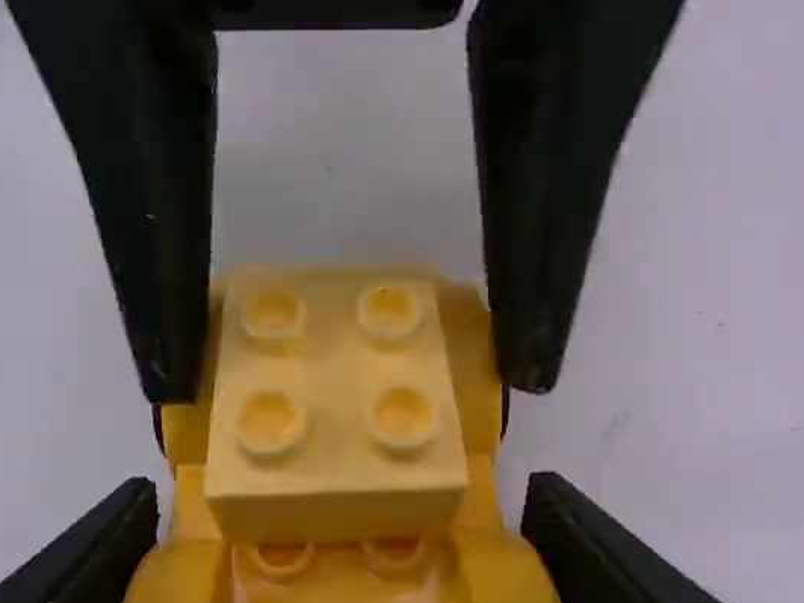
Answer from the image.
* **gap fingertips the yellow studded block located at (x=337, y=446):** 2.4 centimeters
